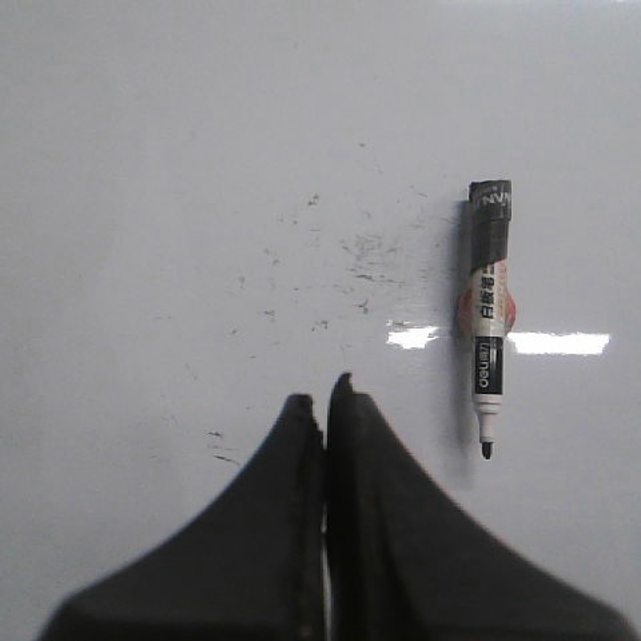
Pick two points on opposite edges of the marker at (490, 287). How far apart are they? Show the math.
Real size ~ 13.8 cm
Endpoints: (490, 180), (490, 457)
Apparent size = 457 - 180 = 277 px
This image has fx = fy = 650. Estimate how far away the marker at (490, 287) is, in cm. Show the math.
Distance from the camera = focal length * real size / apparent size = 650 * 13.8 / 277 = 32.4 cm
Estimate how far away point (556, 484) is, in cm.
34.2
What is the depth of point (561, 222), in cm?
35.9
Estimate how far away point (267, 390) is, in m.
0.344
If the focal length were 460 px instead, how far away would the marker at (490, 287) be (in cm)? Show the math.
Distance from the camera = focal length * real size / apparent size = 460 * 13.8 / 277 = 22.9 cm
